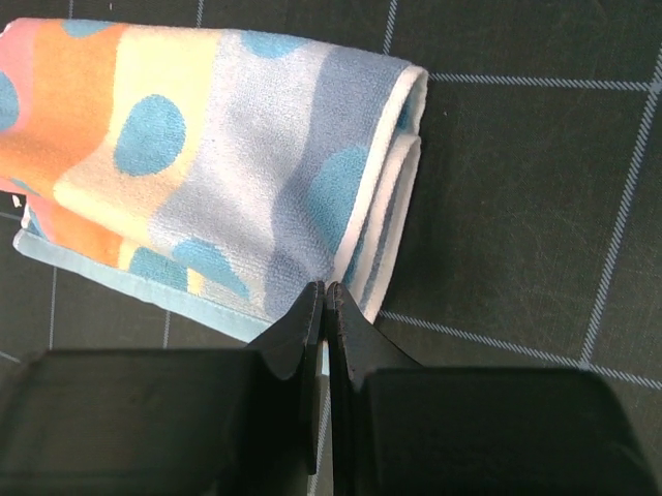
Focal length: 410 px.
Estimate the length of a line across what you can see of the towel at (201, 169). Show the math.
True size ≈ 14.7 cm
Edges: (187, 315), (216, 30)
Apparent size = √((216 − 187)² + (315 − 30)²) = 286 px
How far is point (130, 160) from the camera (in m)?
0.202
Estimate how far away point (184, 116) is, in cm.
19.5
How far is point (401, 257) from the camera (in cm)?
18.7
